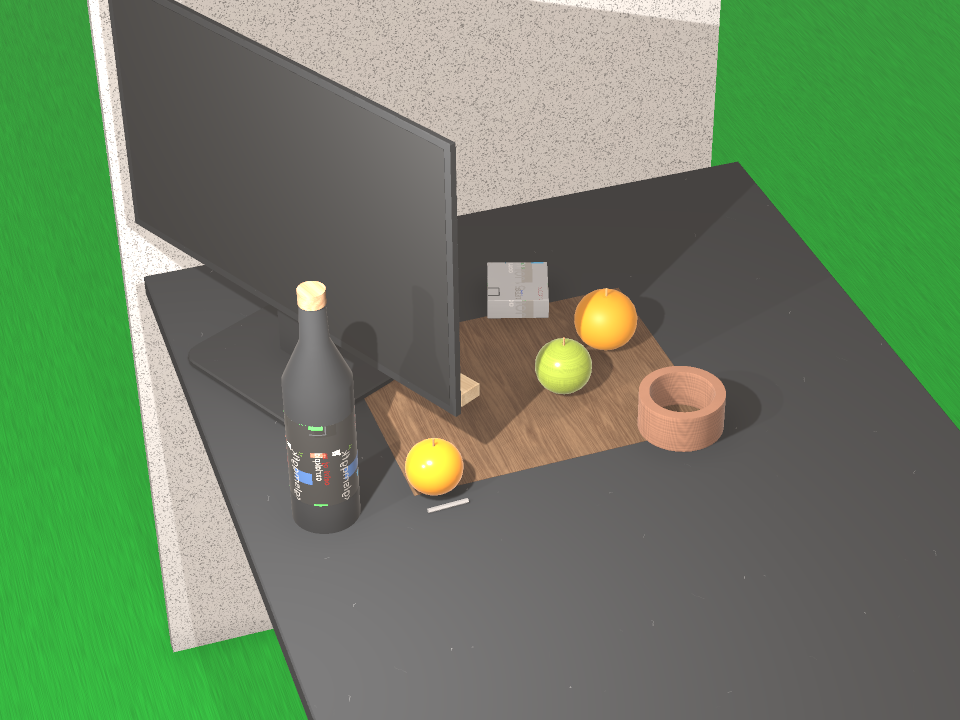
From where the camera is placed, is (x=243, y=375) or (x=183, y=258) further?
(x=183, y=258)

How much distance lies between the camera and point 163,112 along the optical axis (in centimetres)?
262.6

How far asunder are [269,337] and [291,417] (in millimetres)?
374

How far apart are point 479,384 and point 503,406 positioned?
1.52 inches

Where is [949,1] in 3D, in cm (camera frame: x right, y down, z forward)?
(106.3, -81.2, 502.9)

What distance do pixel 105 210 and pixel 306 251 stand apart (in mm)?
1918

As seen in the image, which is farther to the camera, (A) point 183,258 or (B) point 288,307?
(A) point 183,258

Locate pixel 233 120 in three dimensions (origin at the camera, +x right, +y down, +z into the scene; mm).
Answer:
(-280, -272, 2525)

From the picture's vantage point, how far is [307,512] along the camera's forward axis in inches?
95.40

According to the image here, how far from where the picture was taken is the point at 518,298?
274.2 cm

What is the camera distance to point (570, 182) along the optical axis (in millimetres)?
3113

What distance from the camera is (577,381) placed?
102.38 inches

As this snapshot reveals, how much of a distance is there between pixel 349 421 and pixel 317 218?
10.23 inches

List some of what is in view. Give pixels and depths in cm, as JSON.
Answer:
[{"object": "bottle", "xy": [320, 423], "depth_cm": 234.4}, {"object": "monitor", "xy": [291, 204], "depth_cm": 251.6}]

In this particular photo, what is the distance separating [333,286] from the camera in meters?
2.529

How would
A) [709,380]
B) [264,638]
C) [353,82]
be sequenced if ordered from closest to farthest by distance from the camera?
[709,380], [353,82], [264,638]

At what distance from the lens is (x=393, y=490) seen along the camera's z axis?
2494 mm

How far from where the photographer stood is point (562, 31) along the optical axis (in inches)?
116.73
